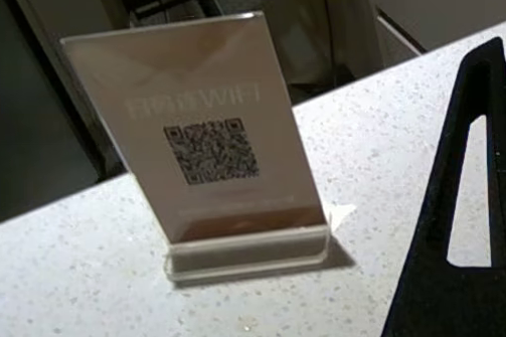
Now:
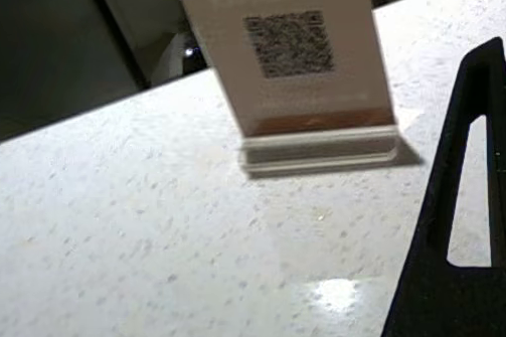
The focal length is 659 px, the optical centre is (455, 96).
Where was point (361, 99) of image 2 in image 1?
[289, 201]
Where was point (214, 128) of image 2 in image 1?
[143, 233]
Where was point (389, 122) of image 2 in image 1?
[320, 222]
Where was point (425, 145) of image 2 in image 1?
[356, 244]
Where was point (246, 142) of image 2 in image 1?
[173, 248]
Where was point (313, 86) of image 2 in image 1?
[238, 190]
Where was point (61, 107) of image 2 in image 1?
[14, 187]
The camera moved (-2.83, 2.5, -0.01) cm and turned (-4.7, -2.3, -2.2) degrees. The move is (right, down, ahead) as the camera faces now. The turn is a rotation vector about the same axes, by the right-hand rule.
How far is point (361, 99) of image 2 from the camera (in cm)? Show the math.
Same point in image 1: (289, 201)
Lens distortion: small
With the camera's turn undone = (289, 201) rotated by (4.7, 2.3, 2.2) degrees = (315, 140)
Disparity in x = 315 - 361 = -46 px
Pixels from centre = 315 - 455 = -140 px
Depth = (focal length · move right - pixels from centre · move ahead) / disparity = (659 · (-2.83) - (-140) · (-0.01)) / (-46) = (-1864.97 - 1.4) / (-46) = -1866.37 / (-46) = 40.6 cm
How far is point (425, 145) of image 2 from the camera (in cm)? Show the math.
Same point in image 1: (356, 244)
Lens distortion: small
With the camera's turn undone = (356, 244) rotated by (4.7, 2.3, 2.2) degrees = (380, 184)
Disparity in x = 380 - 425 = -45 px
Pixels from centre = 380 - 455 = -75 px
Depth = (focal length · move right - pixels from centre · move ahead) / disparity = (659 · (-2.83) - (-75) · (-0.01)) / (-45) = (-1864.97 - 0.75) / (-45) = -1865.72 / (-45) = 41.5 cm
